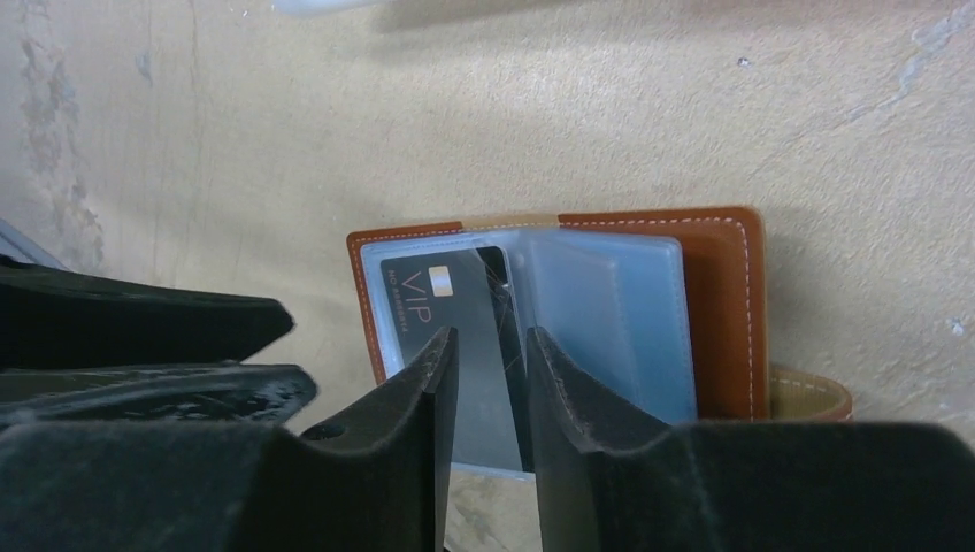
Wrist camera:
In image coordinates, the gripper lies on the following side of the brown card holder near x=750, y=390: left.
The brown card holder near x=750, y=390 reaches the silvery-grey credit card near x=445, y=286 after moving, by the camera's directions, 7.9 centimeters to the left, 2.4 centimeters up and 5.9 centimeters forward.
